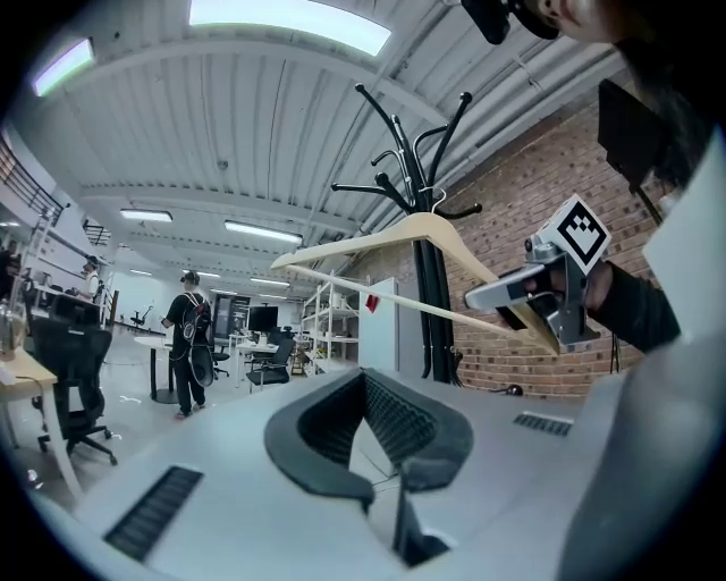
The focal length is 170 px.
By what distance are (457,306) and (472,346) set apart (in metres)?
0.353

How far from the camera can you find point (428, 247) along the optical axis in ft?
1.001

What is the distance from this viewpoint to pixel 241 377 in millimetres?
2945

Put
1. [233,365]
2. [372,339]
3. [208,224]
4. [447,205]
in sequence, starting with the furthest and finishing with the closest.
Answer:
[233,365] → [208,224] → [447,205] → [372,339]

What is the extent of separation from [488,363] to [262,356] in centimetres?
329.7

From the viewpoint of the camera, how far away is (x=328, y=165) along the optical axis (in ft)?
5.687

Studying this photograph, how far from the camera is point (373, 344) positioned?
1.333 metres

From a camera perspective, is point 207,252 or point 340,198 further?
point 207,252

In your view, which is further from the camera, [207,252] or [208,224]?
[207,252]

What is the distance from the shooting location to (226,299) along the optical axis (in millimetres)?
3973

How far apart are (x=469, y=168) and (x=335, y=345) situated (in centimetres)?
375.4

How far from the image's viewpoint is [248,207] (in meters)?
2.059

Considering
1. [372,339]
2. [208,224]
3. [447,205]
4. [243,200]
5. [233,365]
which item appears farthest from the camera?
[233,365]

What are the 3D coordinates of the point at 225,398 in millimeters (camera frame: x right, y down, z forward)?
(-2126, 1699, 1947)

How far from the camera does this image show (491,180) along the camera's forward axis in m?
1.118

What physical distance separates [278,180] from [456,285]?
2425mm

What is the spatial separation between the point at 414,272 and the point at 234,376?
13.398ft

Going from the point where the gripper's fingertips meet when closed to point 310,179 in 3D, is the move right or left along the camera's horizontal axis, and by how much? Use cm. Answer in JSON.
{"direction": "left", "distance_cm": 68.3}

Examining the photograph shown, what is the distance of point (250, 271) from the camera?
4134 millimetres

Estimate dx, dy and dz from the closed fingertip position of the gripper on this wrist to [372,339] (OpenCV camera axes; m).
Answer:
(0.071, 0.360, 1.249)

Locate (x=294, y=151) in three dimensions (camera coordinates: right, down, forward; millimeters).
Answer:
(-749, -1511, 1503)

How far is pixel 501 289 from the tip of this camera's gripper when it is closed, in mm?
162

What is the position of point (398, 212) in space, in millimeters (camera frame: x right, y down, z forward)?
(450, -963, 2024)

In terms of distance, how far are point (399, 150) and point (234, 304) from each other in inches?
209.06

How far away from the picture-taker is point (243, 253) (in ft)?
11.466

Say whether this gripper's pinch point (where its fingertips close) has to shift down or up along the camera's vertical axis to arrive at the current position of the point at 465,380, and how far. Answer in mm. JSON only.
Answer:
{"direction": "down", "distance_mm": 683}

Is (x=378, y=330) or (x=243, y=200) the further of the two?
(x=243, y=200)
